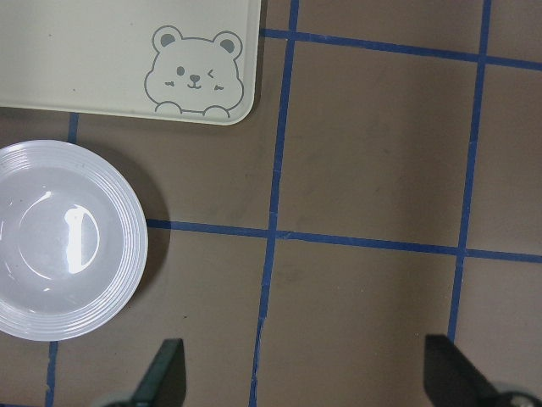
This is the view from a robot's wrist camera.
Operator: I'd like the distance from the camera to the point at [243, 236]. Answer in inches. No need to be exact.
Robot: About 19in.
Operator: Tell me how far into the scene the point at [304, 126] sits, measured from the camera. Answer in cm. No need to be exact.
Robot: About 48cm.
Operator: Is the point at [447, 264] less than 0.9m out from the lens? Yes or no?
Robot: Yes.
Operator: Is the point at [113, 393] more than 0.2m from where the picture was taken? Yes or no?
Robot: Yes.
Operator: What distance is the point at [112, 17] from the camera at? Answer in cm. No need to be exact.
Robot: About 46cm.
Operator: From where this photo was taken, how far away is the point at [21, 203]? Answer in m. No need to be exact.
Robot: About 0.45m.
